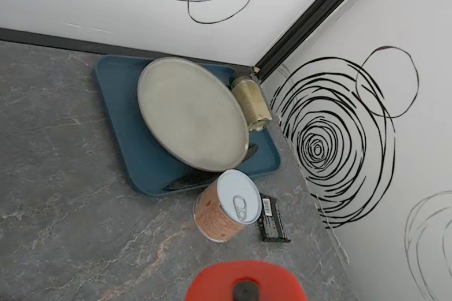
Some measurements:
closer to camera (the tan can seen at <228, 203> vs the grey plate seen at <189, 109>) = The tan can
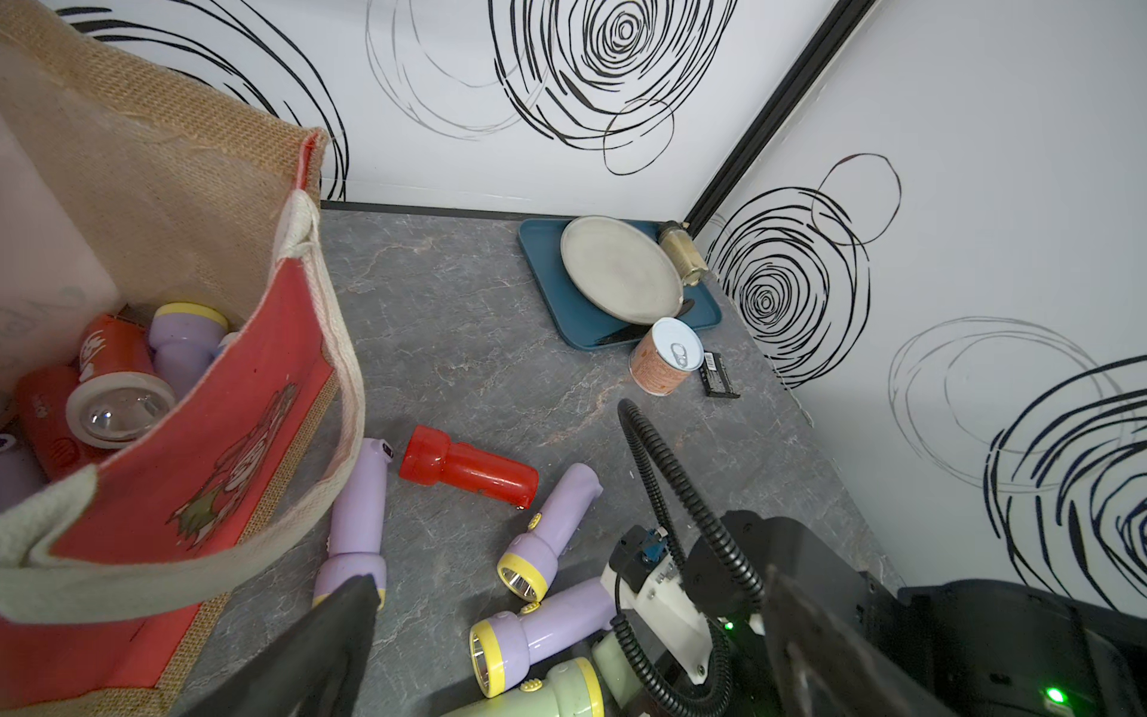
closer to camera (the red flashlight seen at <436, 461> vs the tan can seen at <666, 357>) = The red flashlight
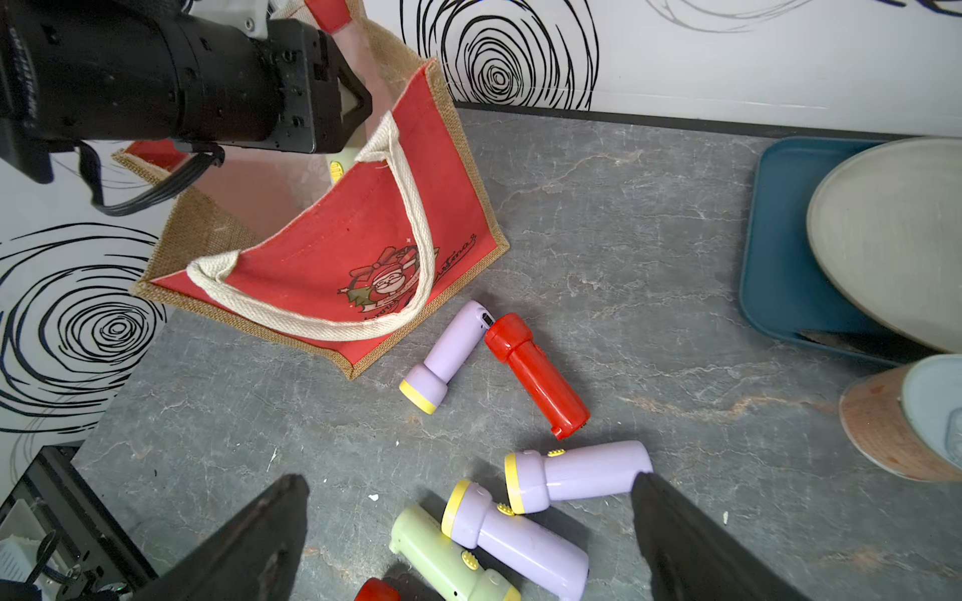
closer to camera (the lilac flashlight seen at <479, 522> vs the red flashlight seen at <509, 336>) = The lilac flashlight
